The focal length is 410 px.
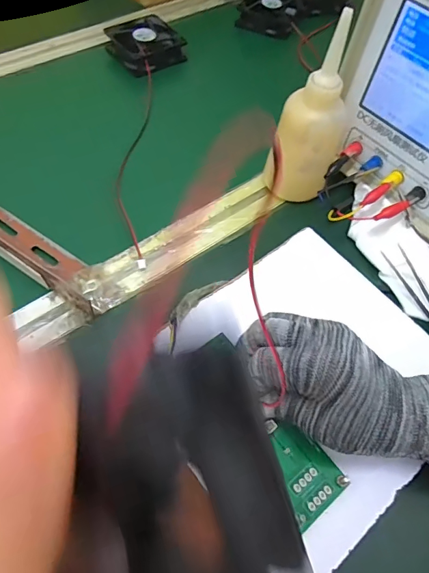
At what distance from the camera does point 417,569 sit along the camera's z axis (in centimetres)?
28.2

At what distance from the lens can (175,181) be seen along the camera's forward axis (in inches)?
26.79

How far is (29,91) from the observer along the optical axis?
1.686 ft

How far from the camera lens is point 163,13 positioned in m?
0.591

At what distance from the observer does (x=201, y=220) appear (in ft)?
1.304

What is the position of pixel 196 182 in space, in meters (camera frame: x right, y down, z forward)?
(-0.030, -0.175, 0.684)

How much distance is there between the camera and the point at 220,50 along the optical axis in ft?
2.003

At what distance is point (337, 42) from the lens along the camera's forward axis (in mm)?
310

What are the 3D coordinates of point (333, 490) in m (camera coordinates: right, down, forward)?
(0.078, 0.134, 0.269)

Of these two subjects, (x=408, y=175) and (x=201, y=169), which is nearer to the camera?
(x=408, y=175)

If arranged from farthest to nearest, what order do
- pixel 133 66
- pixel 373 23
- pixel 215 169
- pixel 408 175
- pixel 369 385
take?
pixel 215 169
pixel 133 66
pixel 408 175
pixel 373 23
pixel 369 385

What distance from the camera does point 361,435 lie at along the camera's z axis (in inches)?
9.43

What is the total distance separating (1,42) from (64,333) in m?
0.619

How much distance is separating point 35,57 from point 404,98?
17.55 inches

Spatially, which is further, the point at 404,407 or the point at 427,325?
the point at 427,325

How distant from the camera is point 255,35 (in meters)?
0.594

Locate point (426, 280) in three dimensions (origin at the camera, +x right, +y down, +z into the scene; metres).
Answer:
(0.188, -0.005, 0.362)

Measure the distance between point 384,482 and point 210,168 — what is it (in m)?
0.537

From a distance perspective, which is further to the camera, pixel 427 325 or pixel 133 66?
pixel 133 66

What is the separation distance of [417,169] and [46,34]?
2.284ft

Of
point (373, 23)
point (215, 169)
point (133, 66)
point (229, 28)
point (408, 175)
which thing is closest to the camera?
point (373, 23)

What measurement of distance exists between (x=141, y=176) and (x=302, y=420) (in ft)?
1.686

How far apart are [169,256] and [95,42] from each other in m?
0.341
